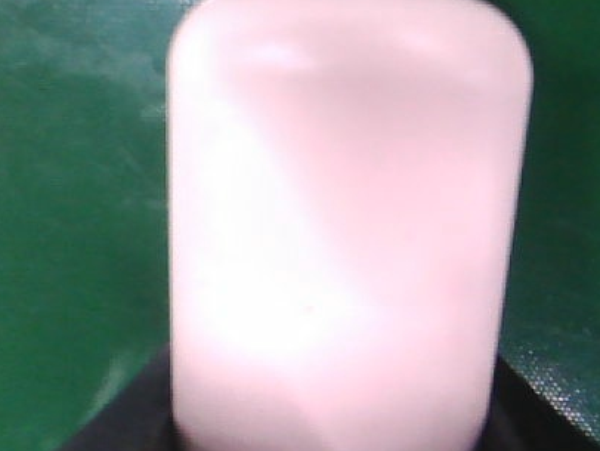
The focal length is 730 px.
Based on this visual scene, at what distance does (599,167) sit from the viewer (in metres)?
0.131

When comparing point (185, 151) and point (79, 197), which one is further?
point (79, 197)

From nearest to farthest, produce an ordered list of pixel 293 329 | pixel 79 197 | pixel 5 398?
pixel 293 329 < pixel 79 197 < pixel 5 398

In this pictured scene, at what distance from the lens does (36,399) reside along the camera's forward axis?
167 mm

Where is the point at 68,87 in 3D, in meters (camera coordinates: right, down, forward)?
(-0.043, -0.026, 0.138)

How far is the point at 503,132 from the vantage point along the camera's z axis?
8.3cm

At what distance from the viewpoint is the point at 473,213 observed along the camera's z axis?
83mm

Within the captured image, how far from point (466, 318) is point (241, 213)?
3.0cm

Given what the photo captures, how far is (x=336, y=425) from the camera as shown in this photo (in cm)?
8.9

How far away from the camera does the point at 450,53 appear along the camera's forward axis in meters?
0.076

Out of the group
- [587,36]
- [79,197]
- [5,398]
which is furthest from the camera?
[5,398]

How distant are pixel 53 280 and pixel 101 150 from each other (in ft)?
0.102

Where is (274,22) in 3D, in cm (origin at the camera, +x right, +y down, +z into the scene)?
(-0.3, -2.2, 7.7)

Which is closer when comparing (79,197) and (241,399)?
(241,399)

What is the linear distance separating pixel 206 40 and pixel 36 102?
0.072 meters

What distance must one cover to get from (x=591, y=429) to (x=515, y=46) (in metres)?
0.099

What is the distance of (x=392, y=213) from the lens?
0.080m

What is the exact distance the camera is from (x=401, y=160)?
7.8 centimetres

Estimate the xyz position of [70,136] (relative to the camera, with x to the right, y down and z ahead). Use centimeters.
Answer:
(-4.4, -1.7, 14.2)

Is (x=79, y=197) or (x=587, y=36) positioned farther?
(x=79, y=197)

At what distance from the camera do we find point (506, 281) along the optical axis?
5.61 inches

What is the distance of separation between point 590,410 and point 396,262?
9.1 centimetres
